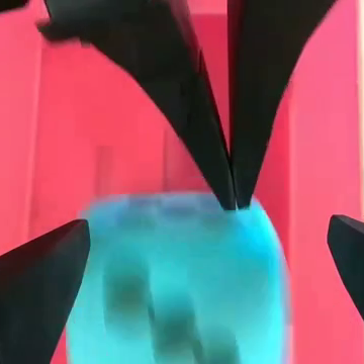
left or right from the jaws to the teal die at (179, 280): Left.
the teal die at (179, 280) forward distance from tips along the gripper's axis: 0.005 m.
